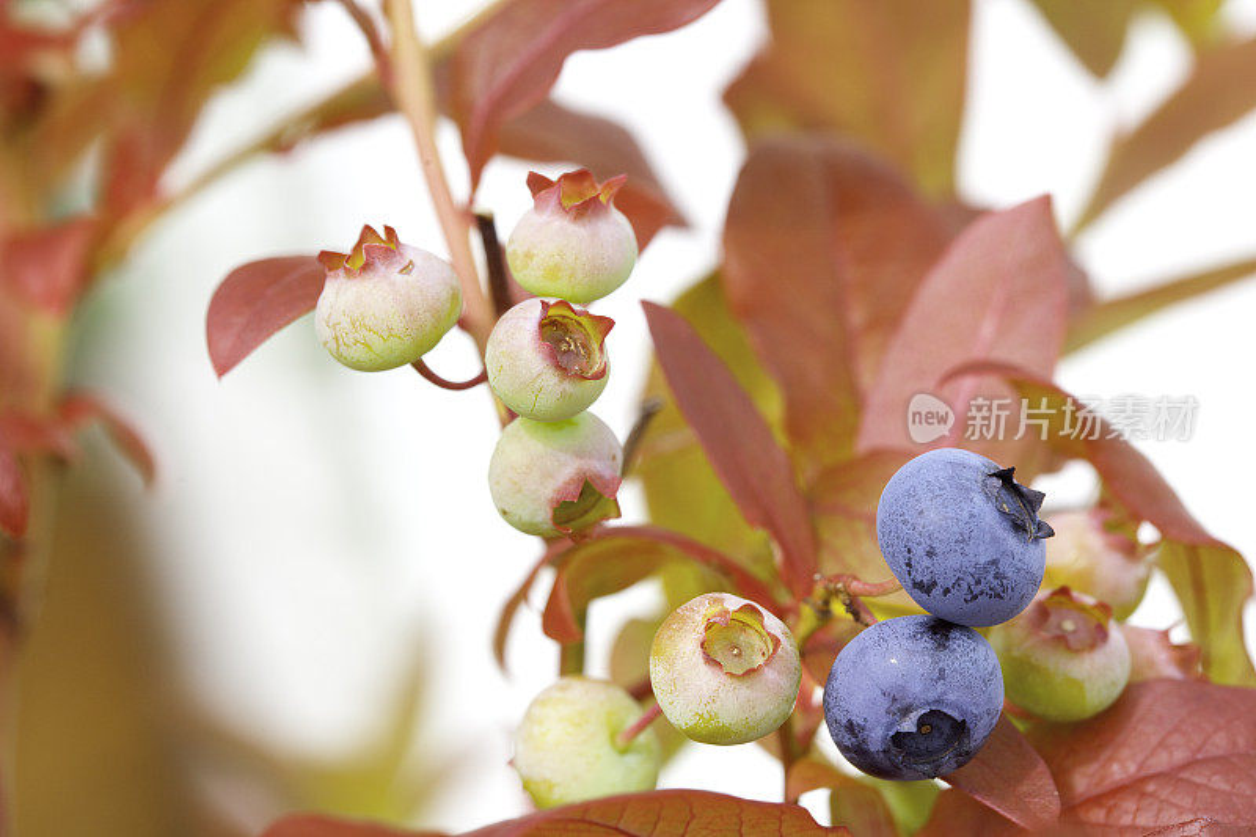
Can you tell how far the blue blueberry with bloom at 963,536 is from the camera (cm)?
14.0
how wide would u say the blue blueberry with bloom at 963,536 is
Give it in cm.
1.5
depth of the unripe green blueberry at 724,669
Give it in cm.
14.4
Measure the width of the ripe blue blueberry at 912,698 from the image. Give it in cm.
1.4
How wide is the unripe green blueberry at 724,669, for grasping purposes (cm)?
1.2
